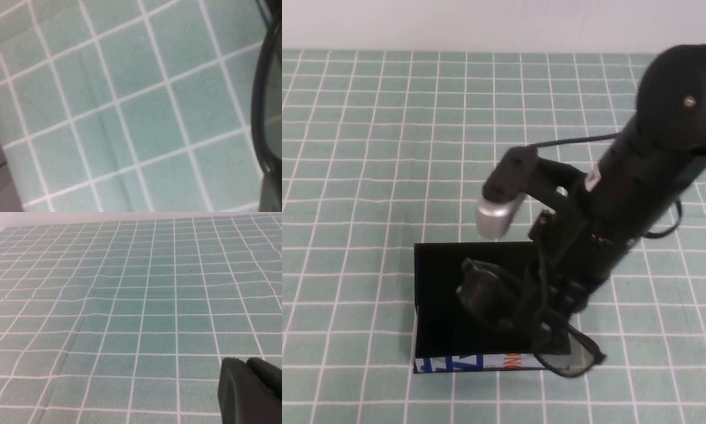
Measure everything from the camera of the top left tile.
What depth would a depth sensor at the camera report for the surface at (x=184, y=72)? Answer in m.

0.284 m.

What depth would a depth sensor at the camera report for the surface at (x=245, y=143)? Answer in m.

0.270 m.

What depth would a depth sensor at the camera report for the surface at (x=244, y=95)? Answer in m.

0.271 m.

What depth would a depth sensor at the camera report for the surface at (x=175, y=159)? Answer in m.

0.285 m.

What depth would a depth sensor at the camera report for the surface at (x=175, y=34)? Answer in m.

0.287 m.

What depth would a depth sensor at the camera report for the surface at (x=243, y=193)? Answer in m.

0.270 m.

In three-dimensional space, how far apart are the surface at (x=175, y=159) and the surface at (x=175, y=34)? Answer in m.

0.088 m.

Distance of the surface at (x=57, y=189) from the lens? Answer in m.

0.314 m.

